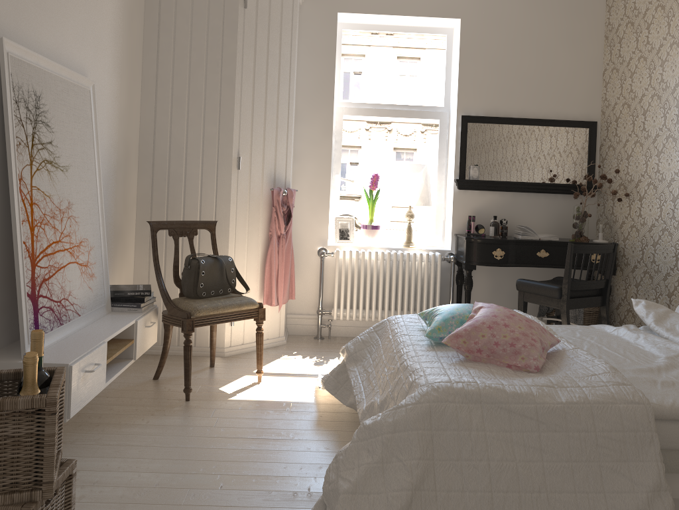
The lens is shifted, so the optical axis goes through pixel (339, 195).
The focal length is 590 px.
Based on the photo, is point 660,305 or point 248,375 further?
point 248,375

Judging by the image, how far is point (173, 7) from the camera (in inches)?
150

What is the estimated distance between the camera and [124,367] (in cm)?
271

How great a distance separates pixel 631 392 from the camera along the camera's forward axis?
180 cm

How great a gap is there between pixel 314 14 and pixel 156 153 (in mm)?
1635

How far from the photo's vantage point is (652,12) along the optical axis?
3879 millimetres

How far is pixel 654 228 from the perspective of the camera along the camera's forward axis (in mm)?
3749

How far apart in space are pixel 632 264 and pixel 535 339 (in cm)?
229

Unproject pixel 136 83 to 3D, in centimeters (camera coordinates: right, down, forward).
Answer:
(-128, -71, 370)

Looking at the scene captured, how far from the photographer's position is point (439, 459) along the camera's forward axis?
1.71 meters

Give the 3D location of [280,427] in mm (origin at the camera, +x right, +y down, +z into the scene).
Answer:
(-274, 1071, 2705)

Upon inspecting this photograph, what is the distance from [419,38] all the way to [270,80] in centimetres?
145

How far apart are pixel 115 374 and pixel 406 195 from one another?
2.51 m

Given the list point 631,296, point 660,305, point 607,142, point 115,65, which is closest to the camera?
point 660,305

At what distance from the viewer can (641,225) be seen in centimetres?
390

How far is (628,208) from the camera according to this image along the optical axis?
4.07m

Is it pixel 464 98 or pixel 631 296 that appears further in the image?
pixel 464 98

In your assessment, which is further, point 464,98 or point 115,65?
point 464,98

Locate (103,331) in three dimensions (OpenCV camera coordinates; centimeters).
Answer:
(-104, 59, 257)

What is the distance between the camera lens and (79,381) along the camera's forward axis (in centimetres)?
217

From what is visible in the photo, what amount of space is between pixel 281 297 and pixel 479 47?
241 cm

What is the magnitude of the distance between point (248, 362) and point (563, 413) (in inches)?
92.4

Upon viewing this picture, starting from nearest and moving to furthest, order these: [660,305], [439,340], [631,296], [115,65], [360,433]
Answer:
1. [360,433]
2. [439,340]
3. [660,305]
4. [115,65]
5. [631,296]
